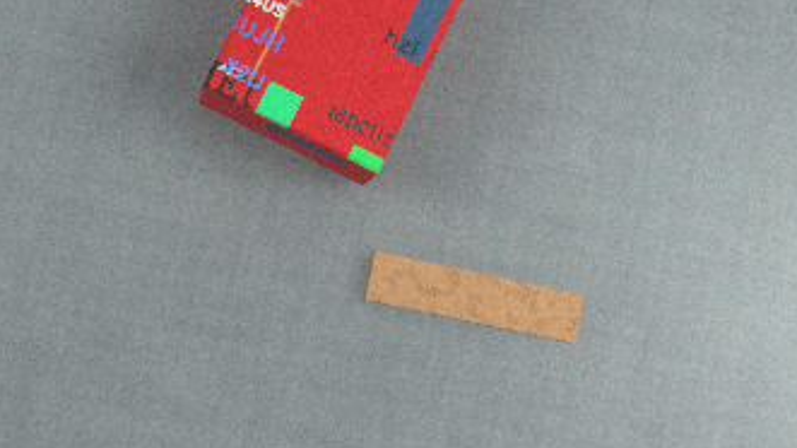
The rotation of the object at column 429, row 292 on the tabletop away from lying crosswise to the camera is 11 degrees.
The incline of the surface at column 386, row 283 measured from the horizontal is 0 degrees.
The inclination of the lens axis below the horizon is 79 degrees.
